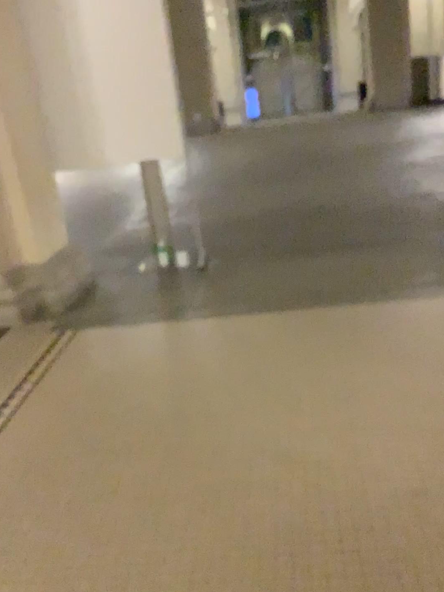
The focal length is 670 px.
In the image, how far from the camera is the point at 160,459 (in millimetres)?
2271

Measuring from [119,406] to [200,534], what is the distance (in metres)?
0.91

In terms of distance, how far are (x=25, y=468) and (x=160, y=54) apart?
9.93ft

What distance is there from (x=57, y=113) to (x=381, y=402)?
3.16 m

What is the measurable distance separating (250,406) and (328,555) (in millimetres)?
879

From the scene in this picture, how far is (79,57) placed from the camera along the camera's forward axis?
176 inches

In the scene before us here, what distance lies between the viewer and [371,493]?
1.94m

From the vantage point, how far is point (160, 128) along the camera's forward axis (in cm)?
454

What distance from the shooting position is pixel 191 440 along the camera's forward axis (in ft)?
7.75

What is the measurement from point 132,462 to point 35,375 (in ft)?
3.30

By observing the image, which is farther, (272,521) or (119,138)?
(119,138)

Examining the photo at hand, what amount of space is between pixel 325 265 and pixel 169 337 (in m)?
1.33

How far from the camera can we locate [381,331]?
306cm

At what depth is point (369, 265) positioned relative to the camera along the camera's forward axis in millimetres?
4086

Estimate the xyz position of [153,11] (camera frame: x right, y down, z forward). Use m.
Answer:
(-0.43, -1.80, 4.32)

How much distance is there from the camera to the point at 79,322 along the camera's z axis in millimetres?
3782

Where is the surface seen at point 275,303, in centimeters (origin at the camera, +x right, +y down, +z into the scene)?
(29, 4, 361)

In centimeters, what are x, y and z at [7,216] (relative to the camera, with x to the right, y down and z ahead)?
(-126, -47, 401)

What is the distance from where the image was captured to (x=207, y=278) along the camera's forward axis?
13.9 feet
